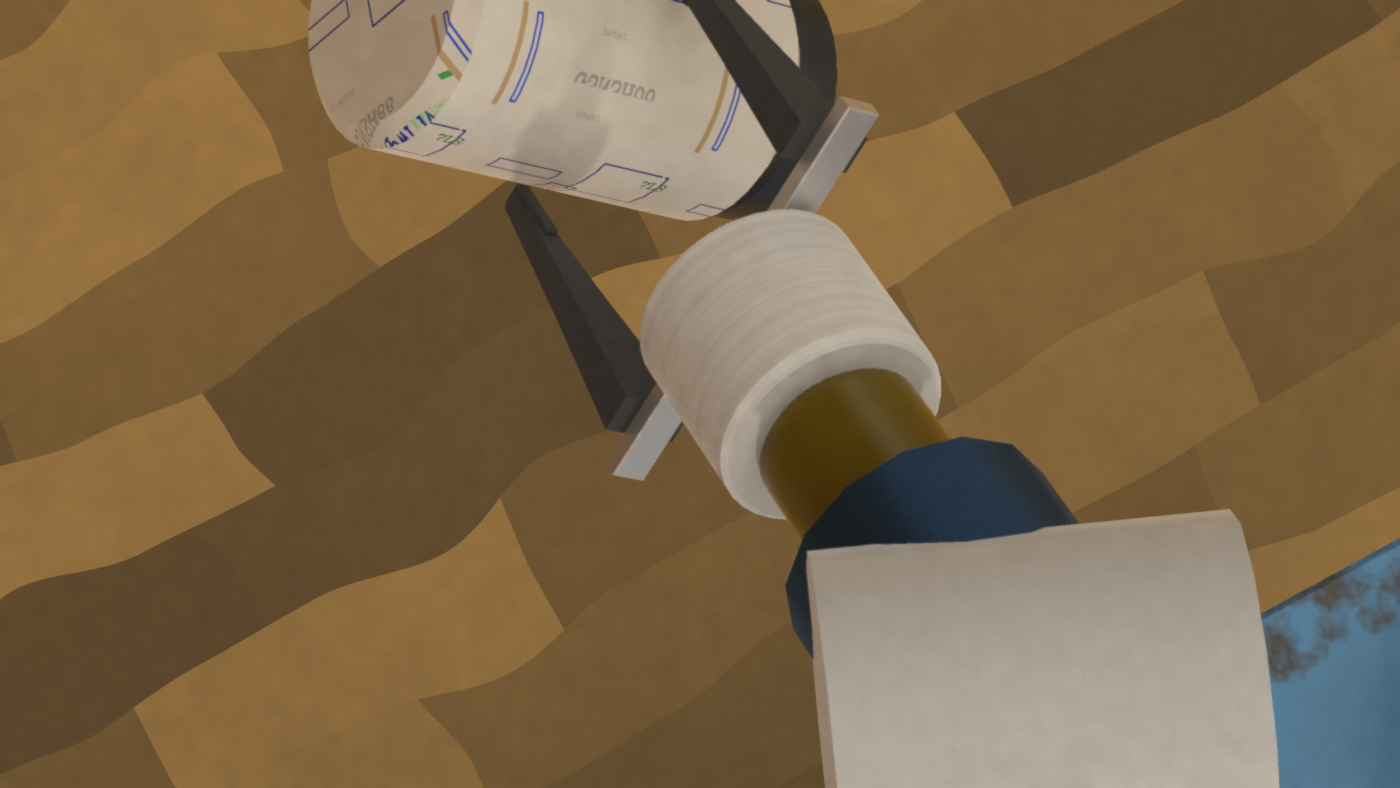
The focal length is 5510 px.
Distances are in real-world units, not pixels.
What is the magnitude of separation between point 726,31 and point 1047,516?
7.81 inches

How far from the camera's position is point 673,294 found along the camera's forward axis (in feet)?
4.915

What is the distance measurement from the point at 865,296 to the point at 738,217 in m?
0.159

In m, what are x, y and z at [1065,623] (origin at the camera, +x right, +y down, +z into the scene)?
(0.091, 0.057, 1.367)

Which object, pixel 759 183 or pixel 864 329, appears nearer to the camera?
pixel 864 329

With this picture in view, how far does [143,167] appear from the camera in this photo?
2435 mm

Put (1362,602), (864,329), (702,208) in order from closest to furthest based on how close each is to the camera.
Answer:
1. (864,329)
2. (702,208)
3. (1362,602)

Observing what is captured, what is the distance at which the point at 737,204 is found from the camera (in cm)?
162.7

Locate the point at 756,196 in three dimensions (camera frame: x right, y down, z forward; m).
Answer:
(0.017, -0.058, 1.624)

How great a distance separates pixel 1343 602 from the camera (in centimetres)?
175.7

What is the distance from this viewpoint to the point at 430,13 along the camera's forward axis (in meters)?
1.540

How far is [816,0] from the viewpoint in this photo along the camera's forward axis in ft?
5.348

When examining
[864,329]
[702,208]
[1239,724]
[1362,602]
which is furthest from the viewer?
[1362,602]

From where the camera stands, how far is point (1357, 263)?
2433 millimetres

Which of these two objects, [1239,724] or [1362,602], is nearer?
[1239,724]

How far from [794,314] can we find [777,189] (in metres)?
0.155

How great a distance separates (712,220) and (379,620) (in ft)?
0.753

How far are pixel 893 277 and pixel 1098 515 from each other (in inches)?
5.45

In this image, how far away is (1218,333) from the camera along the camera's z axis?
7.972 ft

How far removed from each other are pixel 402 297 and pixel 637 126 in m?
0.862

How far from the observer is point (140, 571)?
2.417 meters

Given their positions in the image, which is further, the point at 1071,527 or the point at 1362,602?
the point at 1362,602

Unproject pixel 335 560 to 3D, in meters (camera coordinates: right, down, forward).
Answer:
(-0.160, 0.073, 2.418)
